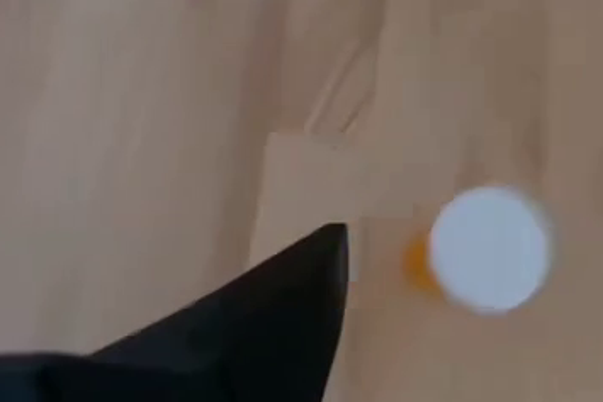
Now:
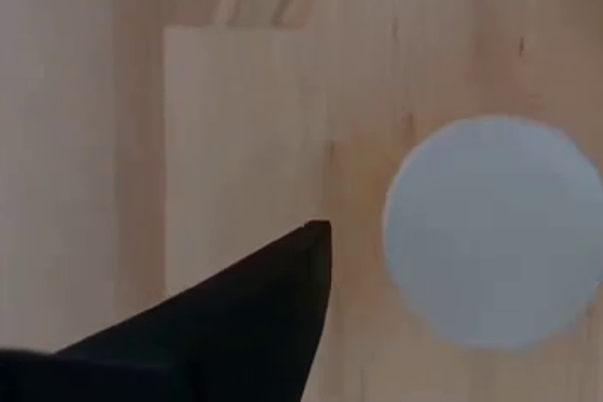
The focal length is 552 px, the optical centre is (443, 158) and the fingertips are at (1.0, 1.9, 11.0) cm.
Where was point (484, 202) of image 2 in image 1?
[487, 240]
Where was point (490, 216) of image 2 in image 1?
[489, 247]
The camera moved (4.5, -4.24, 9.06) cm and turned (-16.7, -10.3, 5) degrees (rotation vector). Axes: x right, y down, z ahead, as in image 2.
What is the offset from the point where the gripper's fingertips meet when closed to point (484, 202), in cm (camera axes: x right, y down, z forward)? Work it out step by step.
Match in image 1: (487, 240)
Lens distortion: small
With the camera's turn undone = (487, 240) rotated by (16.7, 10.3, -5) degrees = (590, 69)
Parallax in y = 69 − 202 = -133 px
Pixels from centre = 69 − 158 = -89 px
Depth = (focal length × move down − pixels from centre × move ahead) ÷ parallax = (552 × (-4.24) − (-89) × 9.06) ÷ (-133) = (-2340.48 − (-806.34)) ÷ (-133) = -1534.14 ÷ (-133) = 11.5 cm
Right of the camera = (x − centre x) × depth ÷ focal length = (484 − 443) × 11.5 ÷ 552 = 0.9 cm
Down from the camera = (y − centre y) × depth ÷ focal length = (202 − 158) × 11.5 ÷ 552 = 0.9 cm
From the fingertips = (right, down, depth) − fingertips = (0.9, 0.9, 11.5) − (1.0, 1.9, 11.0) = (-0.1, -1.0, 0.5) cm
Between the fingers? maybe
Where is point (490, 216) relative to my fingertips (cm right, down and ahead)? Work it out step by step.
Match in image 1: (489, 247)
Lens distortion: small
With the camera's turn undone = (489, 247) rotated by (16.7, 10.3, -5) degrees = (593, 76)
Parallax in y = 76 − 216 = -140 px
Pixels from centre = 76 − 158 = -82 px
Depth = (focal length × move down − pixels from centre × move ahead) ÷ parallax = (552 × (-4.24) − (-82) × 9.06) ÷ (-140) = (-2340.48 − (-742.92)) ÷ (-140) = -1597.56 ÷ (-140) = 11.4 cm
Right of the camera = (x − centre x) × depth ÷ focal length = (490 − 443) × 11.4 ÷ 552 = 1.0 cm
Down from the camera = (y − centre y) × depth ÷ focal length = (216 − 158) × 11.4 ÷ 552 = 1.2 cm
From the fingertips = (right, down, depth) − fingertips = (1.0, 1.2, 11.4) − (1.0, 1.9, 11.0) = (0.0, -0.7, 0.4) cm
Between the fingers? maybe
